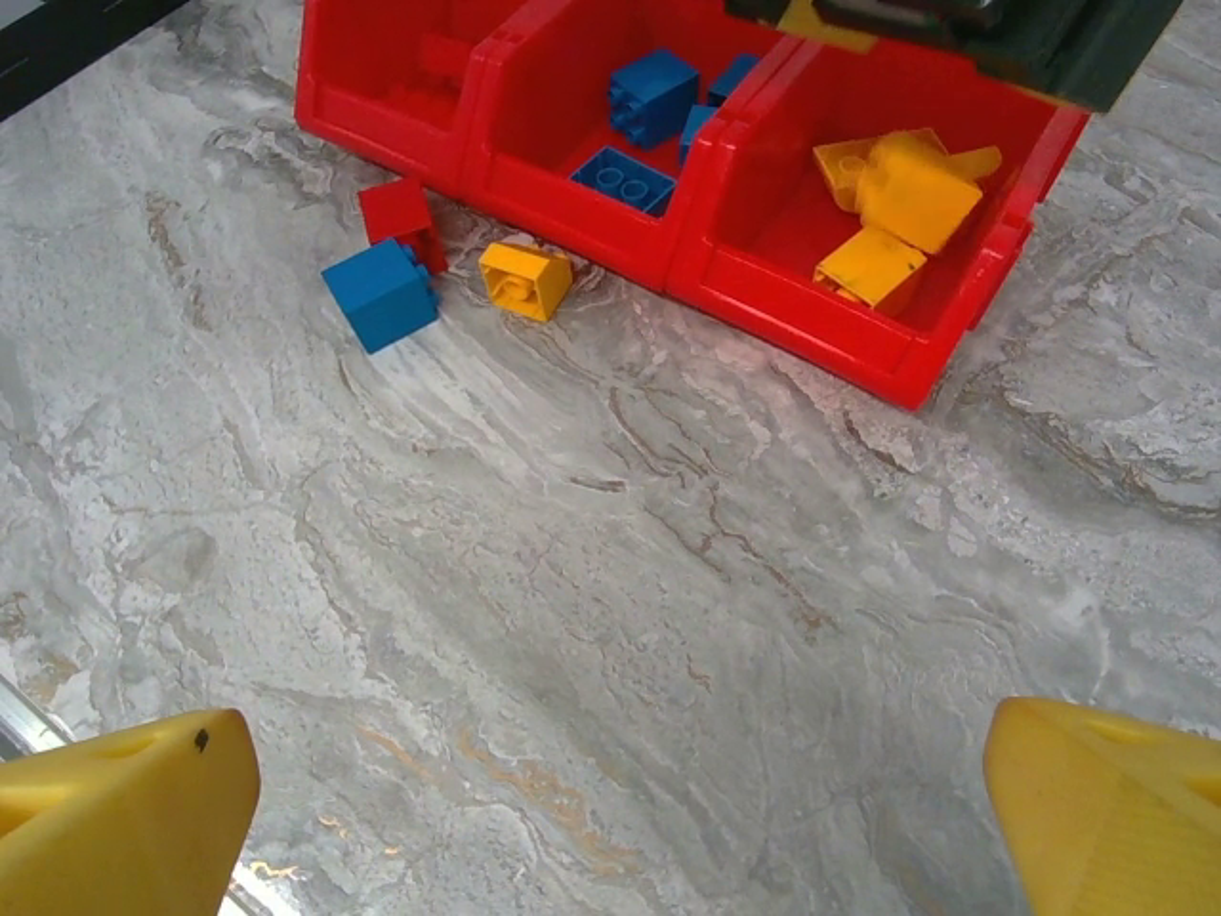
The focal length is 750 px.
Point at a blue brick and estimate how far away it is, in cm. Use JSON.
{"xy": [384, 294], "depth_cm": 34.0}
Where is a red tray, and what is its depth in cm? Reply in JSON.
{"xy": [477, 96], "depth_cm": 34.6}
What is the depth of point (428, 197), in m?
0.413
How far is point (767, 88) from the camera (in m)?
0.314
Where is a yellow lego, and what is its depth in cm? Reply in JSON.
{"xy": [527, 281], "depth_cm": 35.2}
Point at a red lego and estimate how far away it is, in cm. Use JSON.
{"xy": [395, 210], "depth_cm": 36.4}
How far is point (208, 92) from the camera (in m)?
0.477
